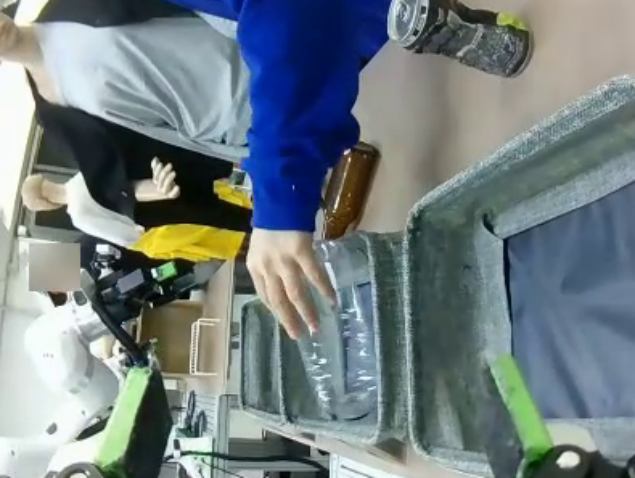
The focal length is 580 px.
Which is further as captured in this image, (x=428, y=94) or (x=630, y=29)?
(x=428, y=94)

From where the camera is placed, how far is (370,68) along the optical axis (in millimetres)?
878

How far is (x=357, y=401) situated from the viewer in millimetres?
749

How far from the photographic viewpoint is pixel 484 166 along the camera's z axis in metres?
0.410

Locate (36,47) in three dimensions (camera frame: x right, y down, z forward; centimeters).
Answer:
(-60.1, -40.7, 110.3)

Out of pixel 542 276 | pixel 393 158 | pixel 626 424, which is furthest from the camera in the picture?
pixel 393 158

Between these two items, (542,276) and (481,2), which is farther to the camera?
(481,2)

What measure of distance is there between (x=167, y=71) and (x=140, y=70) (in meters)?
0.059

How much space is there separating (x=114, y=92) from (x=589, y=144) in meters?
1.040

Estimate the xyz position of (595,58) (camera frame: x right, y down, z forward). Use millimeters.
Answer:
(226, -144, 420)

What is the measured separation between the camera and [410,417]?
0.475m

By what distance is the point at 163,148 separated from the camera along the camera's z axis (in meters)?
1.297

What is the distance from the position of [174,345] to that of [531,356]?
99.24 inches

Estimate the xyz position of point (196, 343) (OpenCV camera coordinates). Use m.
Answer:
(-0.555, 0.485, 2.633)

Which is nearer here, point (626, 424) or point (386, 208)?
point (626, 424)

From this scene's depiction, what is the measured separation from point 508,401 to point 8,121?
486.3cm

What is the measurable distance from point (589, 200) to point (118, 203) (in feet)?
3.768

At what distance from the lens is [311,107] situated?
1.946 feet

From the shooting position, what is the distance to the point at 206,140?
130.1 cm

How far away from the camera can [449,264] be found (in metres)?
0.525

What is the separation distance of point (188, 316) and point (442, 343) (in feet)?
8.129

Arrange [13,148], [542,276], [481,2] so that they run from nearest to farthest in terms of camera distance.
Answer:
[542,276] < [481,2] < [13,148]

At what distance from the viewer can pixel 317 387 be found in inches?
31.63
